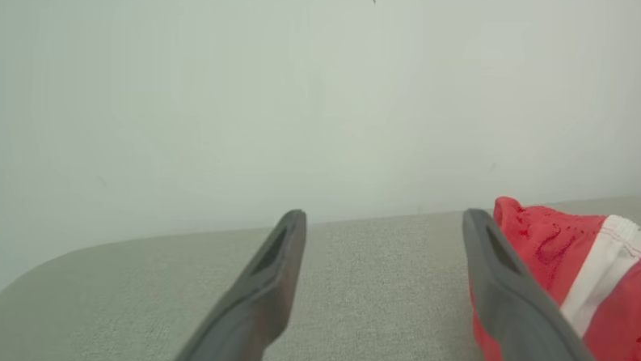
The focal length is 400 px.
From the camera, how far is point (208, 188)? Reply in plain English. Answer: Relative to the camera, point (208, 188) sits at a depth of 627 mm.
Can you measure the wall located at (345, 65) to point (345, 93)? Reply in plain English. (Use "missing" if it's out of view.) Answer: The segment joining the wall located at (345, 65) and point (345, 93) has a length of 37 mm.
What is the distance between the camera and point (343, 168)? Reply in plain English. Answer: Point (343, 168) appears at a camera distance of 613 mm.
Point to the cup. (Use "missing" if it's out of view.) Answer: missing
